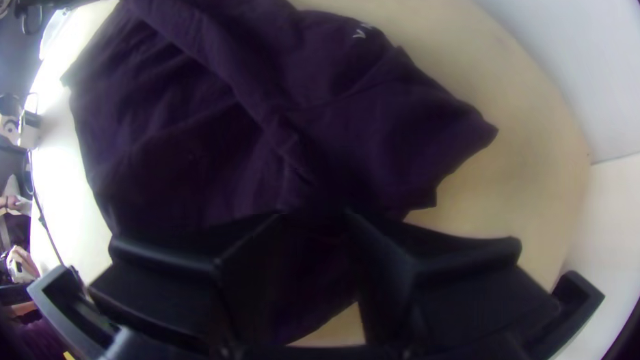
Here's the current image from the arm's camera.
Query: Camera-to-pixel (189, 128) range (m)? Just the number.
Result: 0.172
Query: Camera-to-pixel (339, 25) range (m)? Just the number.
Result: 0.147
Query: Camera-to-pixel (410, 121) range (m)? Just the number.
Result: 0.131
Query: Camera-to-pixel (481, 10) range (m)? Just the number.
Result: 0.213
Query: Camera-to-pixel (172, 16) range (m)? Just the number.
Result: 0.167
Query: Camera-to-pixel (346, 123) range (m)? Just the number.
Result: 0.138
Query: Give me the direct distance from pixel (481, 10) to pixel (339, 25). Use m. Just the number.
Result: 0.266
